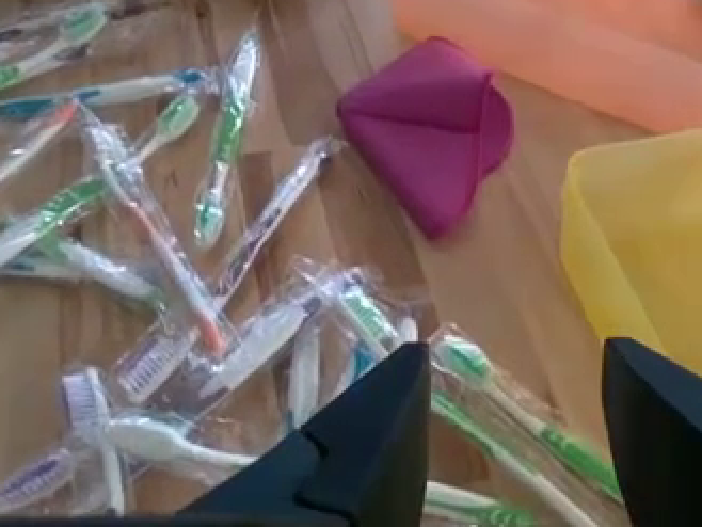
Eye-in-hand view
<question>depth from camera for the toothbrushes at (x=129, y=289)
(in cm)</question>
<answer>approx. 36.5 centimetres</answer>
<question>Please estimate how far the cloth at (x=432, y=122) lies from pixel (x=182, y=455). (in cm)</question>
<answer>approx. 23.8 centimetres</answer>
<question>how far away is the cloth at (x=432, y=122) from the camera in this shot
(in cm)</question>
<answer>approx. 42.6 centimetres</answer>
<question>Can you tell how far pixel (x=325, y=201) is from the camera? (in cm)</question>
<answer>approx. 40.9 centimetres</answer>
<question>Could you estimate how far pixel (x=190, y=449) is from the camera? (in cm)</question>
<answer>approx. 30.9 centimetres</answer>
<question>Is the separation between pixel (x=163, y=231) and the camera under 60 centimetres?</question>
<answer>yes</answer>
